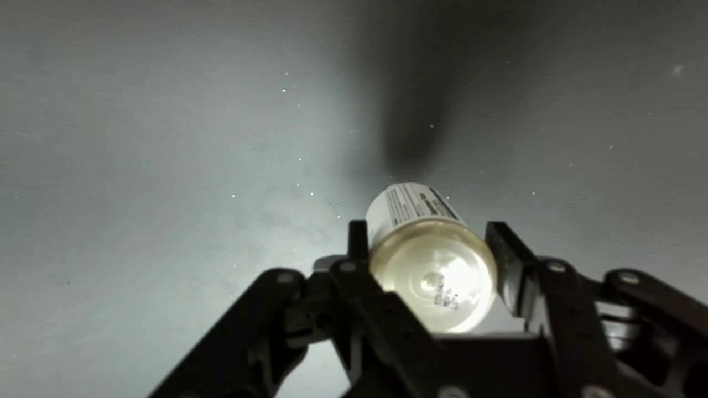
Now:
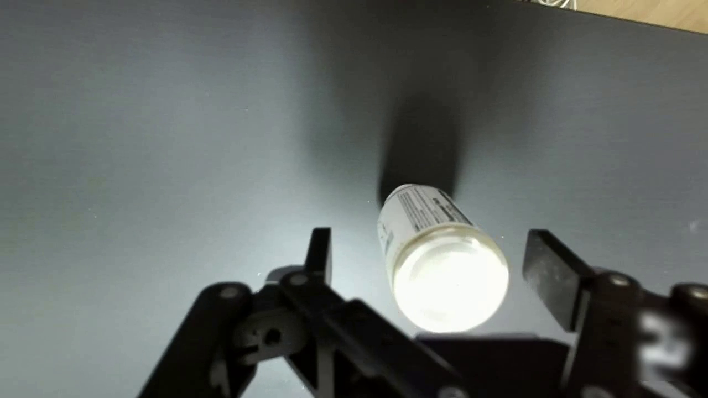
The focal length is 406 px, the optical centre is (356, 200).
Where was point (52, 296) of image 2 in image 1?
[97, 70]
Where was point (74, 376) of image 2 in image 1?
[103, 155]
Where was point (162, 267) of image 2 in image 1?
[199, 53]
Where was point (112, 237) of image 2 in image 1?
[160, 17]
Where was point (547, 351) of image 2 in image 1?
on the gripper
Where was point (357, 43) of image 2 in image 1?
out of view
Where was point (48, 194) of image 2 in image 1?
out of view
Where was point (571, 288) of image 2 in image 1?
on the gripper
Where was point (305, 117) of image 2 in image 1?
out of view
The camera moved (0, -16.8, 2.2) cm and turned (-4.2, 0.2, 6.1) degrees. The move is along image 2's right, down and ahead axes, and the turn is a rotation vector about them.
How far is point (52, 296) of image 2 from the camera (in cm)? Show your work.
Same point in image 1: (97, 70)
Lens distortion: small
Without the rotation = (97, 70) rotated by (4.2, -0.2, -6.1) degrees = (74, 66)
Parallax in y = 66 - 296 = -230 px
Pixels from centre = 66 - 200 = -134 px
Depth = (focal length * move down - pixels from centre * move ahead) / parallax = (406 * (-16.8) - (-134) * 2.2) / (-230) = (-6820.8 - (-294.8)) / (-230) = -6526 / (-230) = 28.4 cm
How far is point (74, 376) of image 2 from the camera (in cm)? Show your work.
Same point in image 1: (103, 155)
Lens distortion: small
Without the rotation = (103, 155) rotated by (4.2, -0.2, -6.1) degrees = (94, 152)
Parallax in y = 152 - 376 = -224 px
Pixels from centre = 152 - 200 = -48 px
Depth = (focal length * move down - pixels from centre * move ahead) / parallax = (406 * (-16.8) - (-48) * 2.2) / (-224) = (-6820.8 - (-105.6)) / (-224) = -6715.2 / (-224) = 30.0 cm
